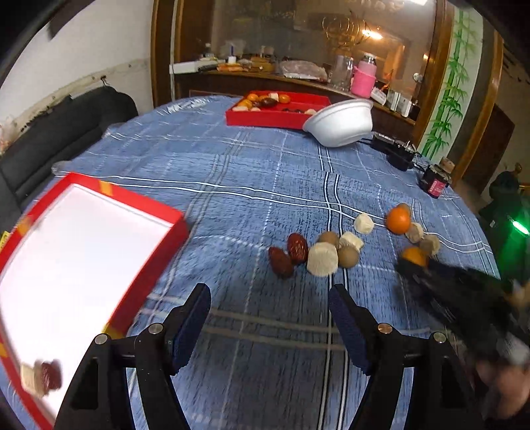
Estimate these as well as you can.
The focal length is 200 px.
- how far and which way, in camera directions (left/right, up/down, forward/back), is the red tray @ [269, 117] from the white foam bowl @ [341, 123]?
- Left 117 mm, up 55 mm and forward 82 mm
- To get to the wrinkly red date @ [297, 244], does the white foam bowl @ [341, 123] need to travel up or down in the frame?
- Down
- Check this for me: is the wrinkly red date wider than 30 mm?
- No
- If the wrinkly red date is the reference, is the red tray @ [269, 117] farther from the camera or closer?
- Farther
